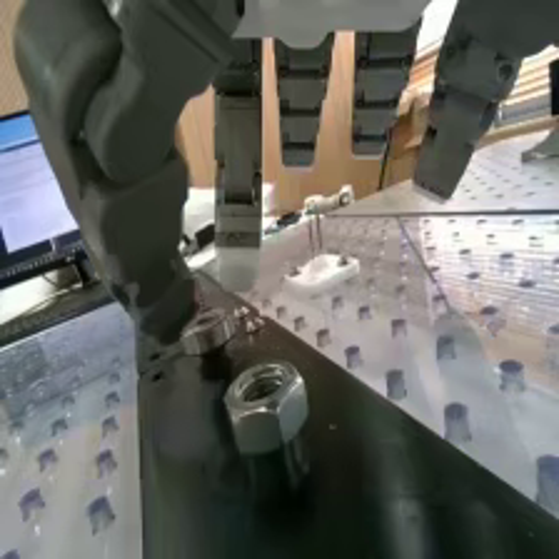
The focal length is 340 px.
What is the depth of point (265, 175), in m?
2.71
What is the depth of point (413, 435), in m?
0.08
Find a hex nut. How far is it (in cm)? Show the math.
Pixel: (268, 405)
Endpoints: (231, 418), (305, 396)
Apparent size = √((305 − 231)² + (418 − 396)²) = 77 px
Physical size ≈ 1.8 cm
Depth = focal length × physical size / apparent size = 340 × 1.8 / 77 = 7.9 cm
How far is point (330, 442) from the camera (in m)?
0.09
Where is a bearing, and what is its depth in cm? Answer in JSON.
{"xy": [208, 330], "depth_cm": 13.5}
